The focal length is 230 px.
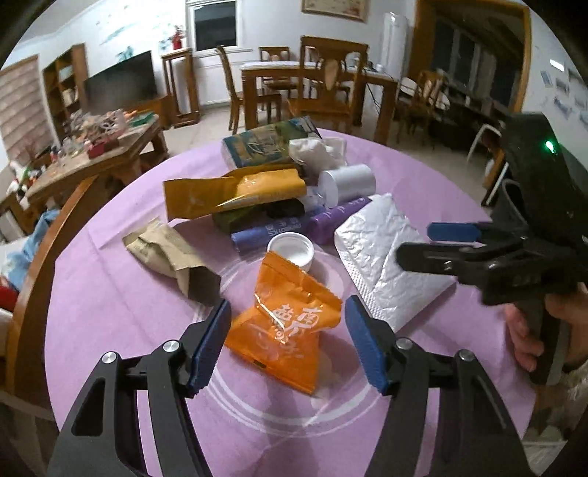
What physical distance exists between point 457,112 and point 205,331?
3.600 meters

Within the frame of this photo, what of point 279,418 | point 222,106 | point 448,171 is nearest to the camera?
point 279,418

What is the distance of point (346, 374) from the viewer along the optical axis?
127mm

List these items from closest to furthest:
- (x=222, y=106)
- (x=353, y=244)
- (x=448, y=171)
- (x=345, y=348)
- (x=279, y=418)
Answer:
(x=279, y=418) < (x=345, y=348) < (x=353, y=244) < (x=448, y=171) < (x=222, y=106)

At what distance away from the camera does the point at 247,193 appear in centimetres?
19.4

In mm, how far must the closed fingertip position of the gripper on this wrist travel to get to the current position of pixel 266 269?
25

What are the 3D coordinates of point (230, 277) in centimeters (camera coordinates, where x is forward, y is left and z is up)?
(17.6, 4.7, -2.5)

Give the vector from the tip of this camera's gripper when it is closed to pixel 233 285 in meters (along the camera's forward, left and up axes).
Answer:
(0.040, 0.043, 0.004)

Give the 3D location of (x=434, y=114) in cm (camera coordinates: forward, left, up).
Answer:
(212.1, -187.5, 169.6)

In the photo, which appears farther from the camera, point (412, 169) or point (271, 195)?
point (412, 169)

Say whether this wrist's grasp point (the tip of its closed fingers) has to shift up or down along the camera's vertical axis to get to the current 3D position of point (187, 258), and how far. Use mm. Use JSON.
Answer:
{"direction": "up", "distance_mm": 25}

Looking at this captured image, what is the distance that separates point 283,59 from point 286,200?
345.8cm

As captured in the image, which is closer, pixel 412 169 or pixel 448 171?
pixel 412 169

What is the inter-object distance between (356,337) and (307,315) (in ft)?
0.117

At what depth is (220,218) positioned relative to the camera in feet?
0.662

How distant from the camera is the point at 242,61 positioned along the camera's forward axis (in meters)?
2.459

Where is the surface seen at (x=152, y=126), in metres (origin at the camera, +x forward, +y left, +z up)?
(1.479, 1.169, 1.019)

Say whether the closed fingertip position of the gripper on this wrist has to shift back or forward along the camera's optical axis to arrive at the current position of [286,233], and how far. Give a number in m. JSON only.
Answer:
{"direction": "forward", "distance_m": 0.045}

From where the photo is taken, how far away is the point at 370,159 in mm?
304

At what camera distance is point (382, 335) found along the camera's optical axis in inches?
3.14

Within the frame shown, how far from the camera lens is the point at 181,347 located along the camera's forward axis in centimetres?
7.0

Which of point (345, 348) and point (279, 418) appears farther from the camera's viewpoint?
point (345, 348)

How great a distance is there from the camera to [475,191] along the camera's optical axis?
1.716 m

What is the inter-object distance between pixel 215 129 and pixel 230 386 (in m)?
2.839

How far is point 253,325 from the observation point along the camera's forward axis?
12.5 cm

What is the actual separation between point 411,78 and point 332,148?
13.125ft

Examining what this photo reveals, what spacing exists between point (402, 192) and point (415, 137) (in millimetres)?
3080
